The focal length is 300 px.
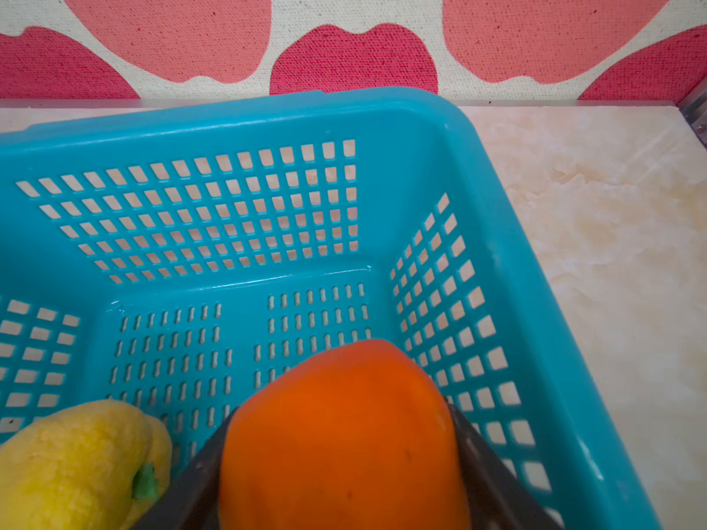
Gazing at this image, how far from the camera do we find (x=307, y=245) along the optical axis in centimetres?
19.4

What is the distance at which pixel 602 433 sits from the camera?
0.265ft

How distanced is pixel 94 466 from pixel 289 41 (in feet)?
1.063

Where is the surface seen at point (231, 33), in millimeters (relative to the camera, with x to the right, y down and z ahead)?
(-118, -208, 272)

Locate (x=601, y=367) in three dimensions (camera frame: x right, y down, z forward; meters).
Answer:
(0.152, 0.059, 0.191)

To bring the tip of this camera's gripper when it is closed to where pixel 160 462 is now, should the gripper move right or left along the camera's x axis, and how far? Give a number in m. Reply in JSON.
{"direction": "left", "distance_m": 0.087}

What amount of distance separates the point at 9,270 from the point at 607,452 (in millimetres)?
257

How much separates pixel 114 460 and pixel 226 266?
10.8 centimetres

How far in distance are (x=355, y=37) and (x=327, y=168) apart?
0.199 metres

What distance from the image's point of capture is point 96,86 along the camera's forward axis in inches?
12.33

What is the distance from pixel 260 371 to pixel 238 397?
1.8 cm

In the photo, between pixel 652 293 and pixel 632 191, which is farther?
pixel 632 191

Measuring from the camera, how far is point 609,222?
0.235 m

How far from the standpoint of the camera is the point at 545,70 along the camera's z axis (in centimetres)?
30.1

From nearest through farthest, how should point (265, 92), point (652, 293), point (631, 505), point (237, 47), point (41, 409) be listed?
1. point (631, 505)
2. point (41, 409)
3. point (652, 293)
4. point (237, 47)
5. point (265, 92)

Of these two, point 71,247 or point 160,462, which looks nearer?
point 160,462

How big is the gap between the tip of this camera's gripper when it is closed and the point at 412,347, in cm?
8.3

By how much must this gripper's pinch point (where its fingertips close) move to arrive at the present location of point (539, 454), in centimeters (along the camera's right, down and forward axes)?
(5.9, 0.6, -0.4)

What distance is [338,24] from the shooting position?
266 mm

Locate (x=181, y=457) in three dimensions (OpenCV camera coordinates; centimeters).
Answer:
(-9.6, 10.0, 16.6)

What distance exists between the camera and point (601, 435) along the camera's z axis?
8.0cm

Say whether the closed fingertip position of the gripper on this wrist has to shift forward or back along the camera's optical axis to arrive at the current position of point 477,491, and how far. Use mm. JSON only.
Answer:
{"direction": "back", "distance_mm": 20}

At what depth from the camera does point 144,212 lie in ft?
0.515

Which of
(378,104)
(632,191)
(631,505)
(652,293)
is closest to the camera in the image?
(631,505)

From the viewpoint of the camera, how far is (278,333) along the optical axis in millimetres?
194

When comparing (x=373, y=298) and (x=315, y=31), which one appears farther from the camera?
(x=315, y=31)

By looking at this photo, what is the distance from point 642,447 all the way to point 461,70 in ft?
1.026
